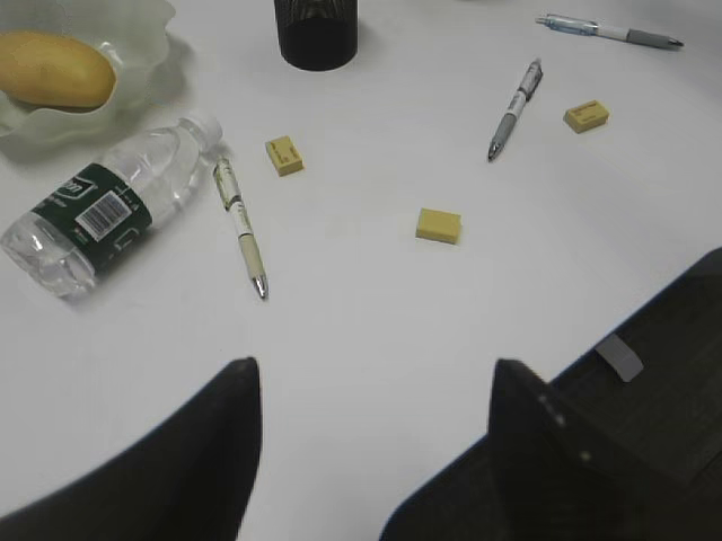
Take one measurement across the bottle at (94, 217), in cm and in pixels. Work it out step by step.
Real size ≈ 17.2 cm
Edges: (31, 276), (206, 115)
Size in the image = √((206 − 31)² + (276 − 115)²) = 238 px
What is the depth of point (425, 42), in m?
0.563
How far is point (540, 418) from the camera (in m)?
0.091
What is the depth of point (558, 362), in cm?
36.3
